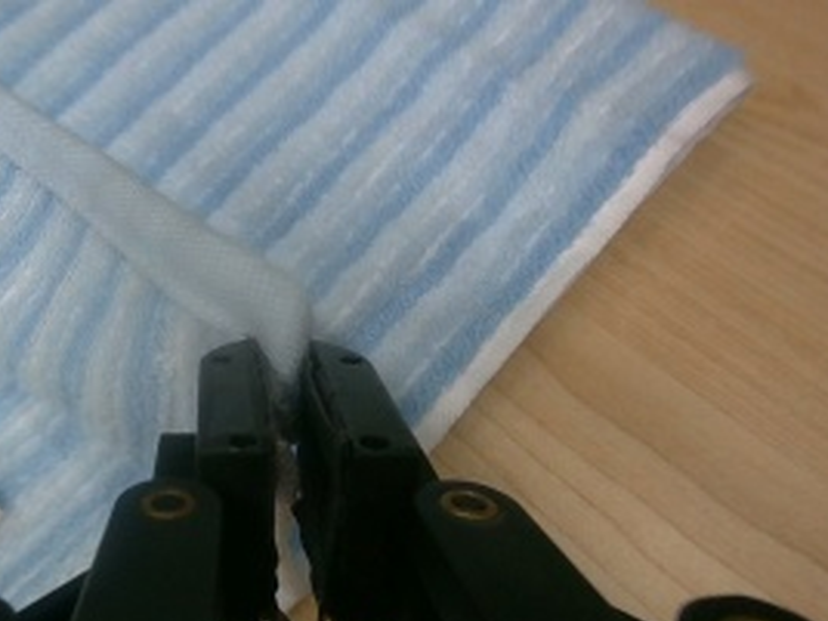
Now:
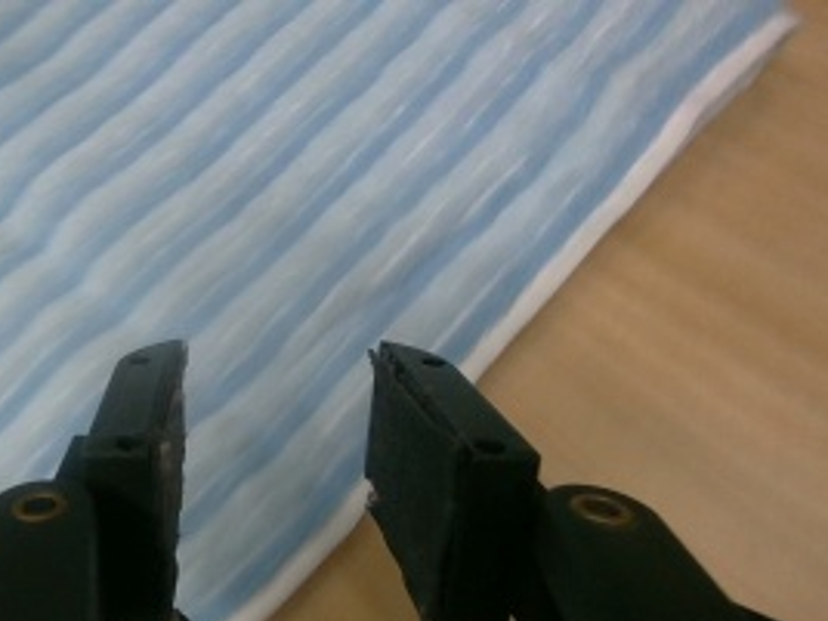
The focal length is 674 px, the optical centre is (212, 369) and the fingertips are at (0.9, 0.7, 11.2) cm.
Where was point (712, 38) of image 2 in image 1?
[689, 70]
